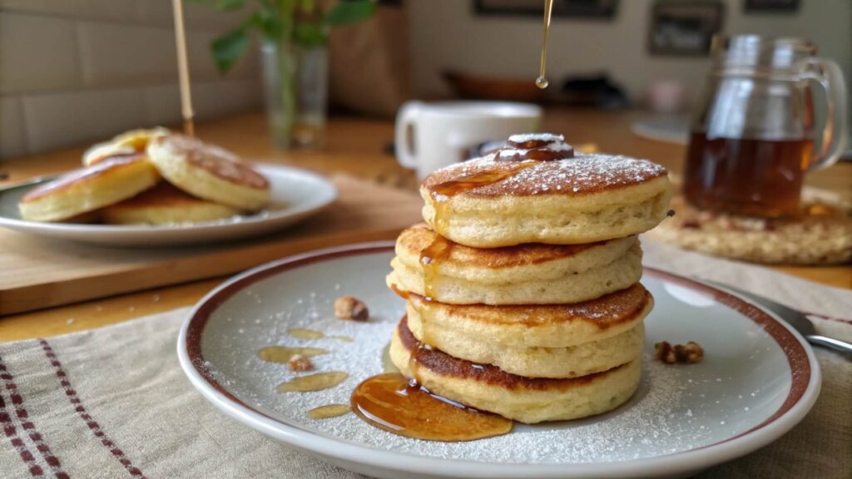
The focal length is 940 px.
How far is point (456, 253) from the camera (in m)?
0.416
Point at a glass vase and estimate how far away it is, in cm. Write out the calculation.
Pixel: (295, 93)
Edges: (291, 42), (299, 145)
Size in the image = sqrt((299 - 291)**2 + (145 - 42)**2) = 103 px
True size ~ 10.9 cm
Distance from the camera = focal length * true size / size in the image = 940 * 10.9 / 103 = 99.5 cm
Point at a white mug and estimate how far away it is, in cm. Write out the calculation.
Pixel: (456, 130)
Edges: (396, 142), (541, 110)
Size in the image = sqrt((541 - 396)**2 + (142 - 110)**2) = 148 px
True size ~ 12.6 cm
Distance from the camera = focal length * true size / size in the image = 940 * 12.6 / 148 = 80.0 cm
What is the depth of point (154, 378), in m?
0.435
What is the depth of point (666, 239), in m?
0.654
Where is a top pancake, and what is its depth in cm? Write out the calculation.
Pixel: (544, 197)
Edges: (425, 200), (671, 192)
Size in the image = sqrt((671 - 425)**2 + (200 - 192)**2) = 246 px
True size ~ 10.6 cm
Distance from the camera = focal length * true size / size in the image = 940 * 10.6 / 246 = 40.5 cm
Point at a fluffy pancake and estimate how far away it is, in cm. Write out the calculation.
Pixel: (517, 270)
Edges: (392, 272), (641, 270)
Size in the image = sqrt((641 - 392)**2 + (272 - 270)**2) = 249 px
True size ~ 10.8 cm
Distance from the camera = focal length * true size / size in the image = 940 * 10.8 / 249 = 40.8 cm
